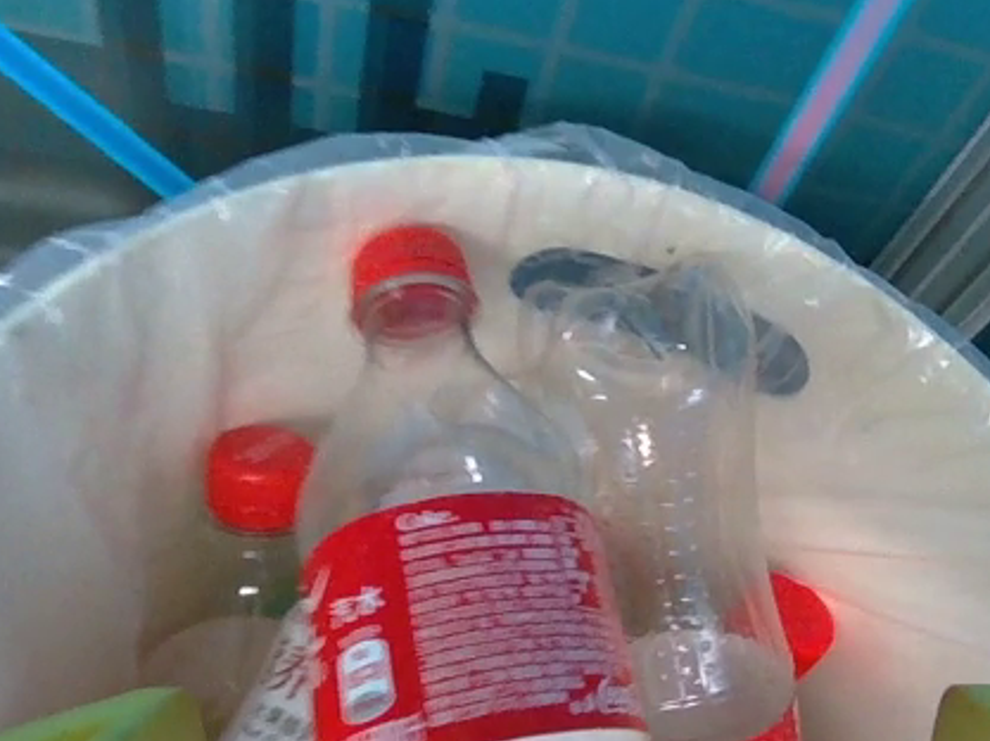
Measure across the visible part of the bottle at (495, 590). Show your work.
Actual span ≈ 5.7 cm
Endpoints: (312, 613), (607, 577)
Span in the image = √((607 − 312)² + (613 − 577)²) = 297 px
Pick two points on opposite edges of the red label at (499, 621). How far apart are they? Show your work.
Actual span ≈ 5.3 cm
Endpoints: (317, 661), (600, 599)
Span in the image = √((600 − 317)² + (661 − 599)²) = 290 px
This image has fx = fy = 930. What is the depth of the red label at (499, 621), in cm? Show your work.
Distance from the camera = focal length × actual span ÷ span in the image = 930 × 5.3 ÷ 290 = 17.0 cm
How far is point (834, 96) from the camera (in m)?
0.325
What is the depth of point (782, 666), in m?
0.240
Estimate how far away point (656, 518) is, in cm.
23.9
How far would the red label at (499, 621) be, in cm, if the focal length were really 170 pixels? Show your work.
Distance from the camera = focal length × actual span ÷ span in the image = 170 × 5.3 ÷ 290 = 3.1 cm
